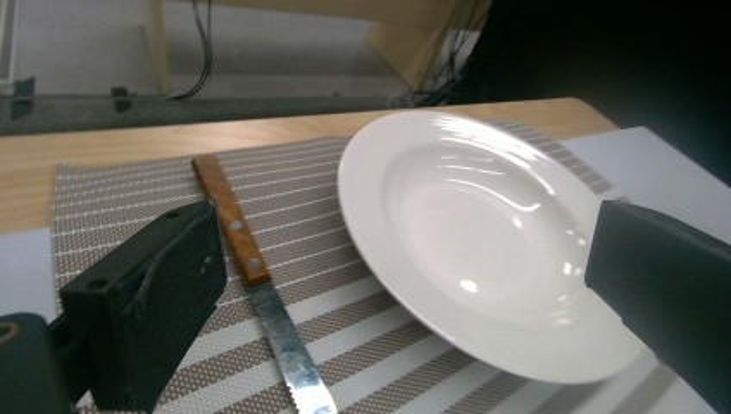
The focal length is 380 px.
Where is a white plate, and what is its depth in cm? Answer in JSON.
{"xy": [471, 213], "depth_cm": 27.7}
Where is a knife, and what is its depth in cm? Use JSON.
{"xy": [307, 390], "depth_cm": 16.6}
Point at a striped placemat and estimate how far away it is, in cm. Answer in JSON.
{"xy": [392, 370], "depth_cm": 18.5}
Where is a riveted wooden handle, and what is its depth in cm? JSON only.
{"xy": [206, 168], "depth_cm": 23.0}
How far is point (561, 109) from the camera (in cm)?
53.0
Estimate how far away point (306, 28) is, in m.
2.130
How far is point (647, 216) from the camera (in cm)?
7.8
